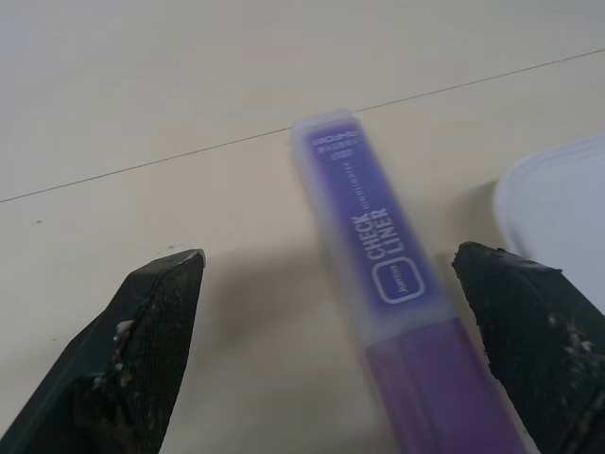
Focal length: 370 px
From the viewpoint of this photo, the purple marker at pixel 379,274 is 11 cm away.
From where the picture was taken, the surface at 291,165 is about 15 cm away.
The distance between the lens and the surface at 547,298 is 7 cm.
From the viewpoint of this photo, the surface at 357,217 is 12 cm away.
Measured from the camera, the surface at 319,220 is 13 cm away.
